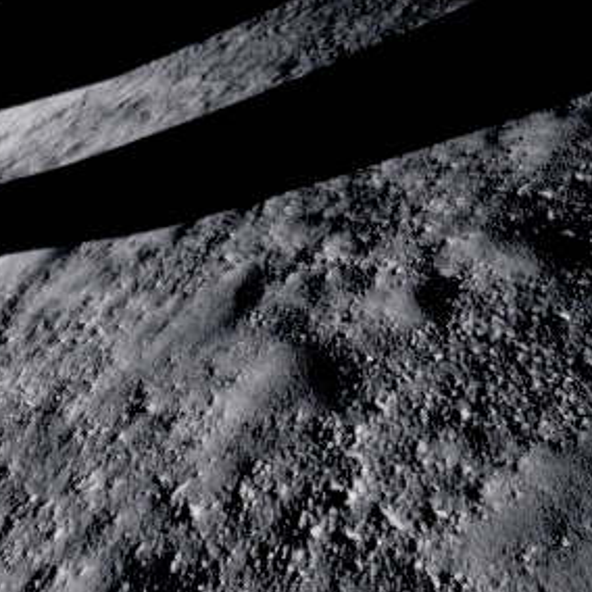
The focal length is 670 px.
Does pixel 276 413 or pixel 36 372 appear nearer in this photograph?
pixel 276 413

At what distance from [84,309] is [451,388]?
4565mm

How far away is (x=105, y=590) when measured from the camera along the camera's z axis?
13.4 ft

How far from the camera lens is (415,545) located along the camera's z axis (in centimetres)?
367

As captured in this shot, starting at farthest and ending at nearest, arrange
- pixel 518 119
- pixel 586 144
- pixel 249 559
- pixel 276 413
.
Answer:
pixel 518 119 → pixel 586 144 → pixel 276 413 → pixel 249 559

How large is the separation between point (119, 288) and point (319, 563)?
4769 millimetres

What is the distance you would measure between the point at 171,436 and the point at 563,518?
109 inches

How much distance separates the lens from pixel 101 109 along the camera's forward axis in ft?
50.8

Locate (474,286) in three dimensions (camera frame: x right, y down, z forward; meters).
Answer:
(1.39, -0.09, 5.48)

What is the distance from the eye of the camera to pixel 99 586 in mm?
4120

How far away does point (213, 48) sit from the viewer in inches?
645

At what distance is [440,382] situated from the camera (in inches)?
184

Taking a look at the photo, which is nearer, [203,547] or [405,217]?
[203,547]

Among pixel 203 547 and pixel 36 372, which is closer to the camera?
pixel 203 547

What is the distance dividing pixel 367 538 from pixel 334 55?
10.6 m

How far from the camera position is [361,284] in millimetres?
6048

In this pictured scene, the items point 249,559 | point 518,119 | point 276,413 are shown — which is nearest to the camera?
point 249,559

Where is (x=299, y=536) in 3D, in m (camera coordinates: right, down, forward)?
(0.00, 1.38, 3.97)

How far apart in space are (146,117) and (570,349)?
11.3m

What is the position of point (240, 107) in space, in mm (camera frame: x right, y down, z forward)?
(-1069, -3538, 12172)

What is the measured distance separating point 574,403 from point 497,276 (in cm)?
157

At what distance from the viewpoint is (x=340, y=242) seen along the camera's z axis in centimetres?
683

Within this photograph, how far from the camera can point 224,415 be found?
5121 millimetres
